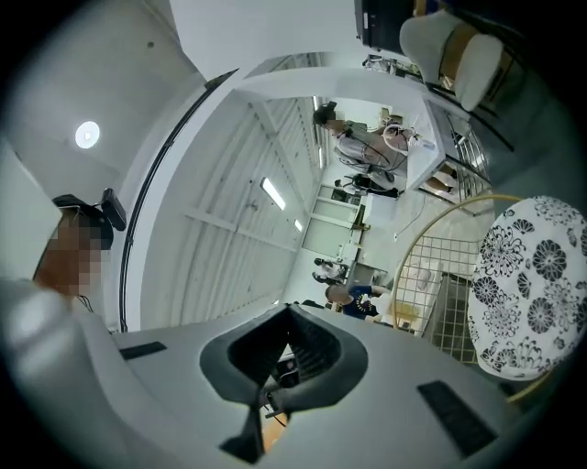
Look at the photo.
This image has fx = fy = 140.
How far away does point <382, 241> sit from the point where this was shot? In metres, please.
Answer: 3.006 metres
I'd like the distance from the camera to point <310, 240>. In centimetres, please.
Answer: 473.1 centimetres
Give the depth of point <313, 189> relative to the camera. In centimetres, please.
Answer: 479.3 centimetres
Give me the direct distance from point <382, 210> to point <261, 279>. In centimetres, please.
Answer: 364.6 centimetres
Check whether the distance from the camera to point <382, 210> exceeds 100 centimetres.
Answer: yes
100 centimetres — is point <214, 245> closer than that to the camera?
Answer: no
